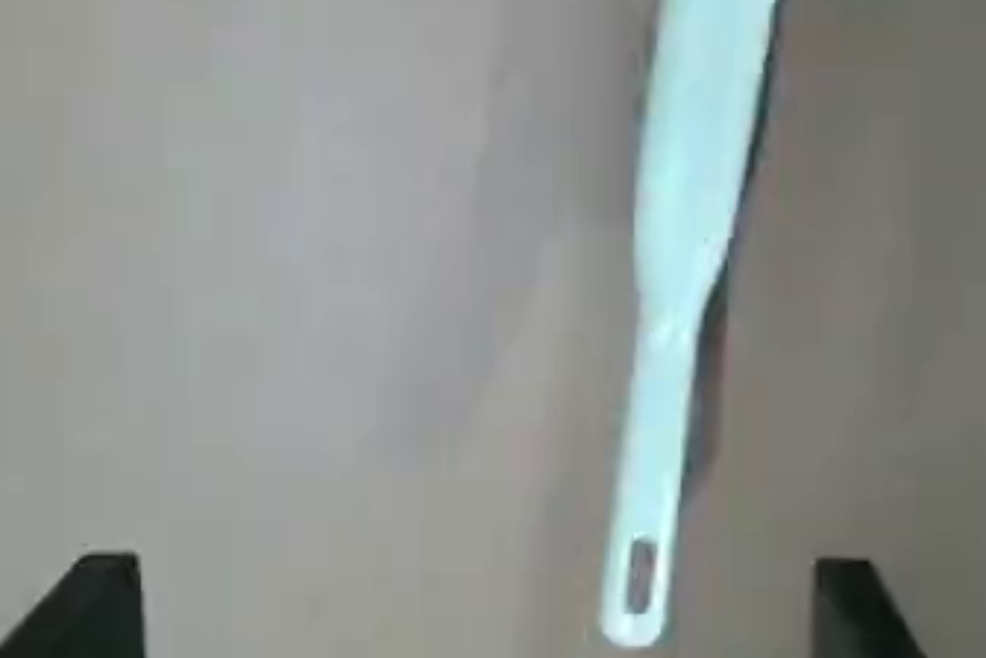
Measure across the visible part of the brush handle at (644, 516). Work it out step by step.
Physical size ≈ 12.0 cm
Opposite edges: (629, 647), (668, 324)
Size in the image = √((668 − 629)² + (647 − 324)²) = 325 px
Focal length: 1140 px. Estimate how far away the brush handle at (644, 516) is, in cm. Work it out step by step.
Depth = focal length × physical size ÷ size in the image = 1140 × 12.0 ÷ 325 = 42.1 cm
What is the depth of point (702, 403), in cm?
49.0
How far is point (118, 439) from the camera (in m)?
0.508
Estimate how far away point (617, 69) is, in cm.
45.9
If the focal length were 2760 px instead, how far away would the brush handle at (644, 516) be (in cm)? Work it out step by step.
Depth = focal length × physical size ÷ size in the image = 2760 × 12.0 ÷ 325 = 101.9 cm
